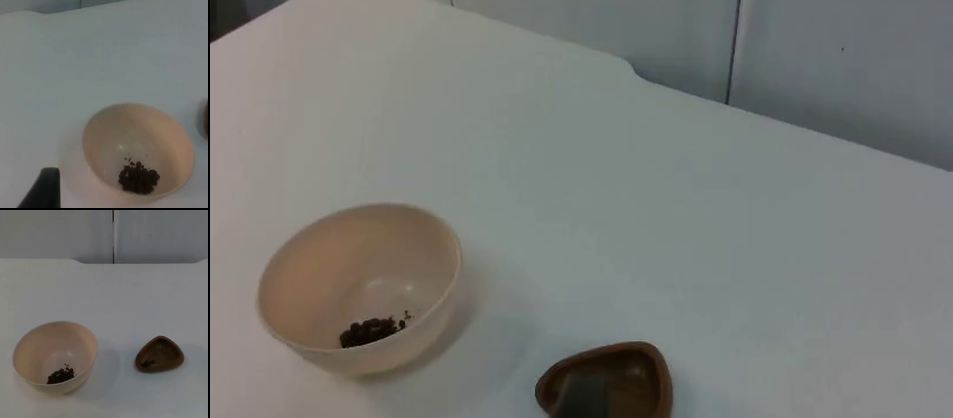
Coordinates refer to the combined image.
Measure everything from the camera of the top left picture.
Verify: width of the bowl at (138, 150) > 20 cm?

No.

